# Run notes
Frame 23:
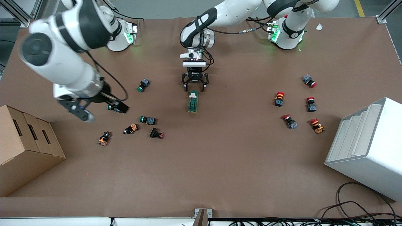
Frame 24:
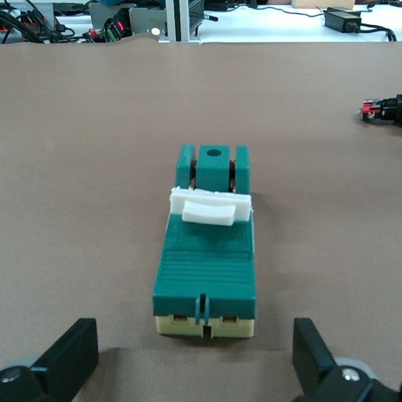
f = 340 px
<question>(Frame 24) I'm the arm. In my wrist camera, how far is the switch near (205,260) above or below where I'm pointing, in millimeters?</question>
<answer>41 millimetres up.</answer>
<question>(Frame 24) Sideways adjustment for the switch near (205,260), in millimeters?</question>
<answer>5 millimetres to the right.</answer>
